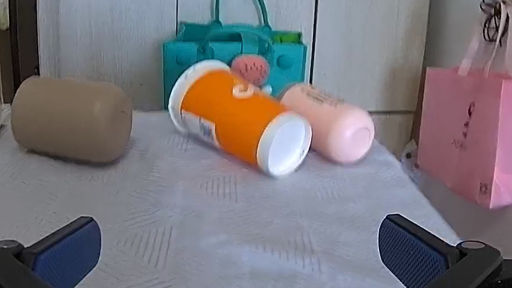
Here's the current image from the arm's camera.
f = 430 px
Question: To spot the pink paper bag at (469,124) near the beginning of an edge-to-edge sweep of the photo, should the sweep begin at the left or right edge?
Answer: right

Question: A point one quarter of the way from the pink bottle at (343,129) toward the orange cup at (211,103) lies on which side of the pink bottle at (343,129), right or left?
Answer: left

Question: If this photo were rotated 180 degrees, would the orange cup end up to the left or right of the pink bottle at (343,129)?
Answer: right

